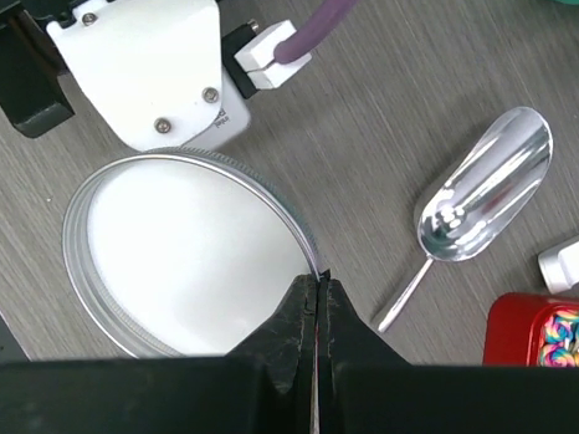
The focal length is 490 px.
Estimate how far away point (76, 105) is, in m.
0.302
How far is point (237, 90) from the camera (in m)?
0.180
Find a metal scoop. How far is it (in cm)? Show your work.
Position in the image: (464, 213)
Edges: (427, 191), (485, 248)
Span in pixels = √((485 − 427)² + (248 − 191)²) = 81 px
True span ≈ 5.8 cm
Depth = focal length × true span / span in pixels = 490 × 5.8 / 81 = 35.1 cm
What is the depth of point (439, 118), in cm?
36.3
